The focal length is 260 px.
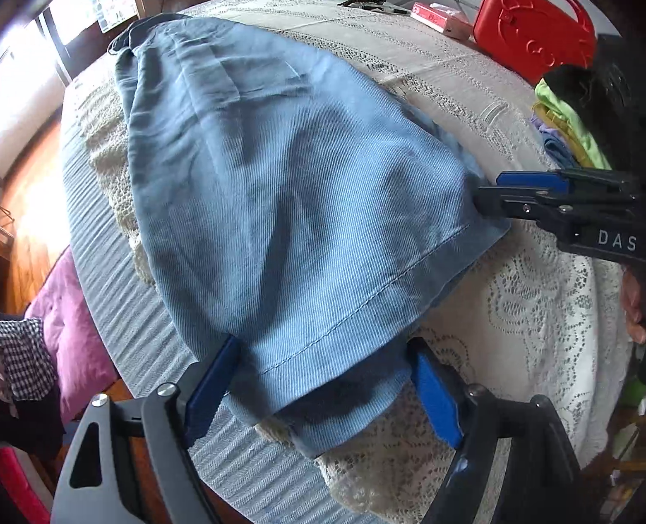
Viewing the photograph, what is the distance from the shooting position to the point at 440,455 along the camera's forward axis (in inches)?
3.77

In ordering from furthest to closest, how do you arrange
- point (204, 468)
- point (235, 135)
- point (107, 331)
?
point (235, 135) → point (107, 331) → point (204, 468)

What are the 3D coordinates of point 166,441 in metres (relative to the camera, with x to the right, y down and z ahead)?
(-0.039, 0.044, 0.042)

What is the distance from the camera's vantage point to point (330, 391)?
0.339 ft

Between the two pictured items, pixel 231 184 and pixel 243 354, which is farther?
pixel 231 184

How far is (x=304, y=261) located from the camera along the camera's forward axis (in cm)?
12.4

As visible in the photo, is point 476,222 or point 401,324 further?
point 476,222

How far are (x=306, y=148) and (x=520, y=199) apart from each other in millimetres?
134

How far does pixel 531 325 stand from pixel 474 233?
0.255ft

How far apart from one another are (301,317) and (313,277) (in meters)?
0.02

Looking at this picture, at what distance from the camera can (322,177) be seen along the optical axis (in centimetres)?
14.4

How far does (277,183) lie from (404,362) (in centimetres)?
11.7

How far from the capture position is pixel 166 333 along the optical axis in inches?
4.60

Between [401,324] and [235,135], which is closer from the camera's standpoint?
[401,324]

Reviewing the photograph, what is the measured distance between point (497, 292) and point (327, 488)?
15.0cm

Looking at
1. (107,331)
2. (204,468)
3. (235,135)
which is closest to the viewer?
(204,468)

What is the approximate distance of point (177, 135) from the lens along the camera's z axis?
0.16 m

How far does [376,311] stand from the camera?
0.342 ft

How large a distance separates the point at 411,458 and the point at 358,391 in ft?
0.17

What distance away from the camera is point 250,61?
0.673ft

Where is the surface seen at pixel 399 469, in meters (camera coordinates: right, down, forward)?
(0.040, 0.106, 0.093)

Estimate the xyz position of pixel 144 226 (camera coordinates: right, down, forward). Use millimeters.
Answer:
(-106, -22, 124)

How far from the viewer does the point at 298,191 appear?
13.8cm
